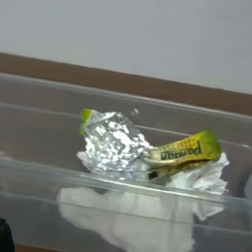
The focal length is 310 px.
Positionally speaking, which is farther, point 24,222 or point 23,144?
point 23,144

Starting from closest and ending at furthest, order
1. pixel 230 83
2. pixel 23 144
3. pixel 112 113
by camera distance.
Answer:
pixel 112 113
pixel 23 144
pixel 230 83

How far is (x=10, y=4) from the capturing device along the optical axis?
1.873ft

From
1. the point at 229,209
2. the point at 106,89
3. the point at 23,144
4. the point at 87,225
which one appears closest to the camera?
the point at 229,209

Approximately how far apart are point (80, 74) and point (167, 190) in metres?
0.406

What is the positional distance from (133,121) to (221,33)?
0.312 m

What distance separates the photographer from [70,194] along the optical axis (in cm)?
22.6

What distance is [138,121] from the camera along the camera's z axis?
0.327 meters

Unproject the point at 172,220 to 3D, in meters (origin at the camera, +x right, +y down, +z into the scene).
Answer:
(0.035, 0.071, 0.229)

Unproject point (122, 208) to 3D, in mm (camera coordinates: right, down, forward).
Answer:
(-2, 60, 229)

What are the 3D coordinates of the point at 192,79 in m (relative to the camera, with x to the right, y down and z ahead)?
(0.129, -0.090, 0.593)

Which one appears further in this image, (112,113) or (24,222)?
(112,113)

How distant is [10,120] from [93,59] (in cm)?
28.9

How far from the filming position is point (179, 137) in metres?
0.328

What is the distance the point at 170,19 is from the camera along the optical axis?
54.1 cm

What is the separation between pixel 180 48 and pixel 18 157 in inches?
13.70

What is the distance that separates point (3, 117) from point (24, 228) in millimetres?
134

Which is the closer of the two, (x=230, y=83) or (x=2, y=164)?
(x=2, y=164)

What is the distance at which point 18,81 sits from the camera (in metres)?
0.324

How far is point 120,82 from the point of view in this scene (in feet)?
1.867

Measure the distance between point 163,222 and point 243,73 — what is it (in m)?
0.428

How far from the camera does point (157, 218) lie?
230mm

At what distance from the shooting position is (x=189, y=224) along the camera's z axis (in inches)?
9.00
